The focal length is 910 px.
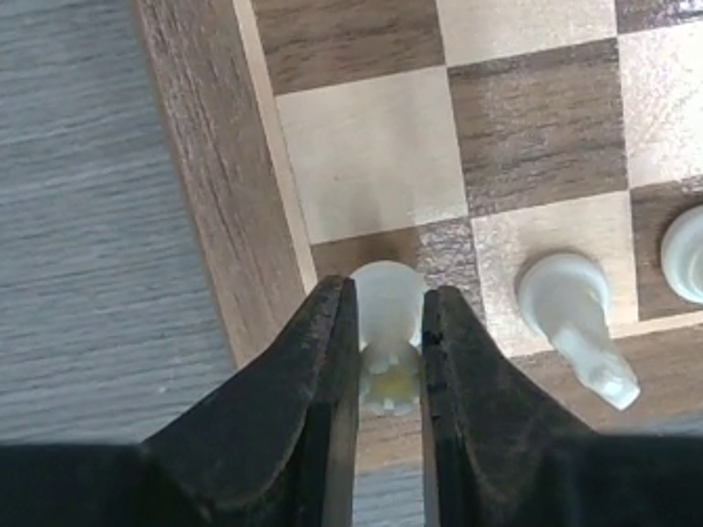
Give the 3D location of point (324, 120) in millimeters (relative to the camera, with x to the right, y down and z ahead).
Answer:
(-5, -26, 161)

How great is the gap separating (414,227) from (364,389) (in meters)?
0.035

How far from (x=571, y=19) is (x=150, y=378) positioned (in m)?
0.128

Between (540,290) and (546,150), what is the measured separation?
0.088ft

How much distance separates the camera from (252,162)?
16.5cm

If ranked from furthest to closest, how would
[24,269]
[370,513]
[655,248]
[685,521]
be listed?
1. [370,513]
2. [24,269]
3. [655,248]
4. [685,521]

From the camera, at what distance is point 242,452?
7.9 centimetres

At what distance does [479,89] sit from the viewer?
159 millimetres

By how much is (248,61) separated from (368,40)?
2.1cm

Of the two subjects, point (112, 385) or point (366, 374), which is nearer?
point (366, 374)

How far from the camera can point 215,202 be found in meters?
0.169

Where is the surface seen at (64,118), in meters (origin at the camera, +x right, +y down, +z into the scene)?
(-0.059, -0.030, 0.189)

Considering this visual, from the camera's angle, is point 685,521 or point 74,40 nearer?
point 685,521

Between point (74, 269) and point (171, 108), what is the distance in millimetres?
61

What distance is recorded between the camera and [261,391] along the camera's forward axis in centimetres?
9.7

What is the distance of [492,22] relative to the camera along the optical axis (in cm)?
15.3

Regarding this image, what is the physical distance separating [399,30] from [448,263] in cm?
4.7

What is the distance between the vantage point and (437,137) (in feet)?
0.535

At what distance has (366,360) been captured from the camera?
0.154 metres

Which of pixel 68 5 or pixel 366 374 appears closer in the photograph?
pixel 366 374

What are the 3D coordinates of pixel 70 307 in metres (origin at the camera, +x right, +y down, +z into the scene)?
(-0.063, 0.010, 0.210)

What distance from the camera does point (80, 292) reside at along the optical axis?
8.20 inches

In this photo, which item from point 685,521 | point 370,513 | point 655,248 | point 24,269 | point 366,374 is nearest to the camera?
point 685,521
